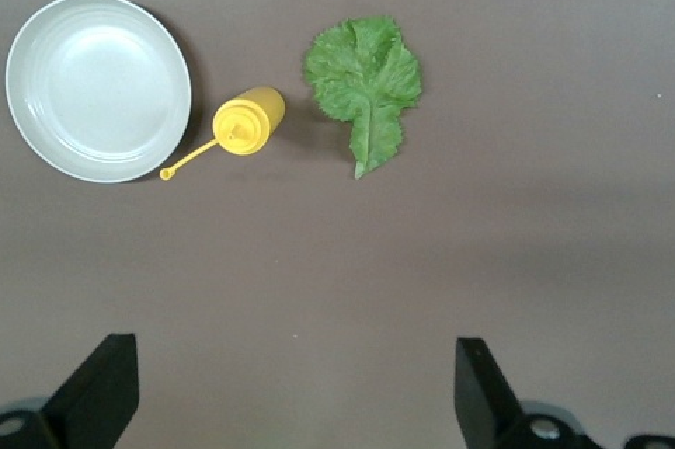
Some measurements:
Input: A vertical line sweeps across the photo from left to right. Which does it reach last, the lettuce leaf or the yellow squeeze bottle at (247, 118)?
Output: The lettuce leaf
Input: If something is placed just right of the yellow squeeze bottle at (247, 118) in the picture, is it on the side of the yellow squeeze bottle at (247, 118) that faces the lettuce leaf?
Output: Yes
